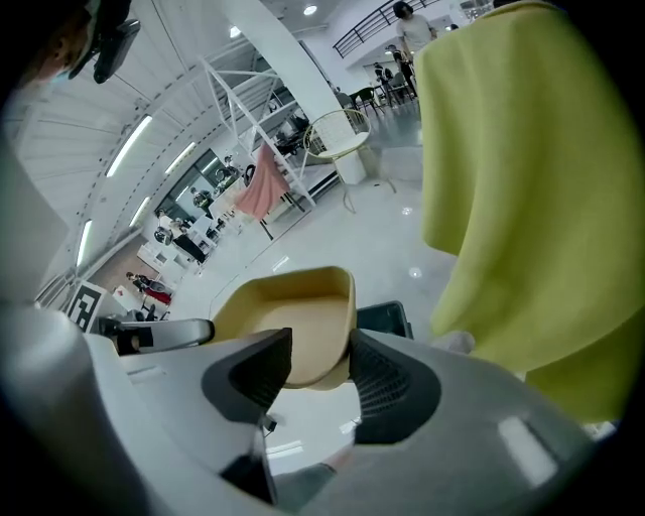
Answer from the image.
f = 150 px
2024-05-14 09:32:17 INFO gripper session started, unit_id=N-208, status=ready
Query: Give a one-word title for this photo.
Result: Gripper
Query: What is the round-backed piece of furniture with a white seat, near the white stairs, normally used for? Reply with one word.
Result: Sitting
Query: What's the 3D distance point column 283, row 224 to point column 452, row 225, in m? Leave out the unit.
Result: 1.75
Query: If you stretched a string from point column 415, row 271 straight to the bin at column 383, row 316, how long would it be, in m? Leave out the unit.
Result: 0.36
Query: Guess how far point column 224, row 273 is from the lens. [m] Leave out the unit.
Result: 1.93
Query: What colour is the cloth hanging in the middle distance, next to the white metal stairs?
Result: Pink
Query: Estimate the distance from the camera to the bin at column 383, row 316. [m] Leave out the unit.
Result: 0.40
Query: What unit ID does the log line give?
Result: N-208
